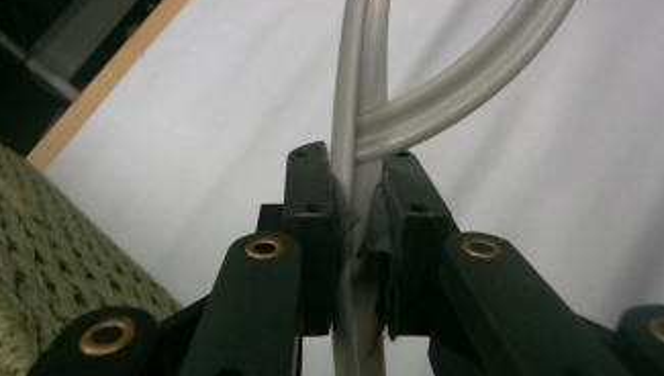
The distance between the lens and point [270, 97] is 11 inches.
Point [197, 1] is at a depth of 16 inches.
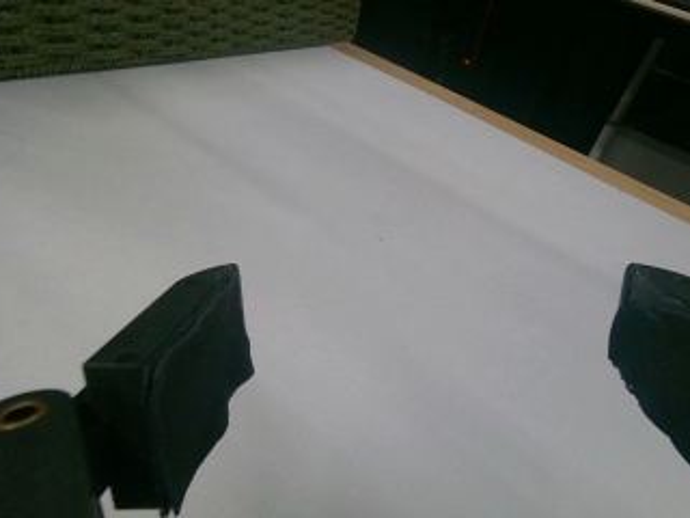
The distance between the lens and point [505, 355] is 8 inches.
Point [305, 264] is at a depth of 9 inches.
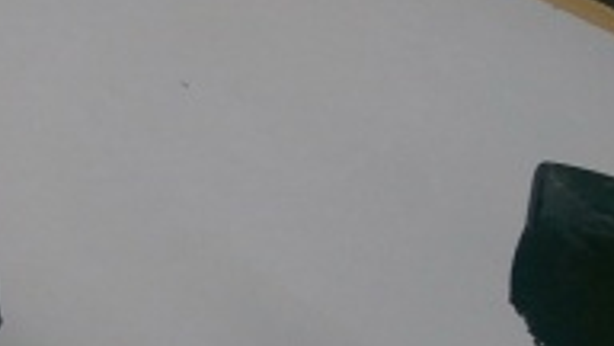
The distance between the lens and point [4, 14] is 9 inches.
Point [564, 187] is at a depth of 4 inches.
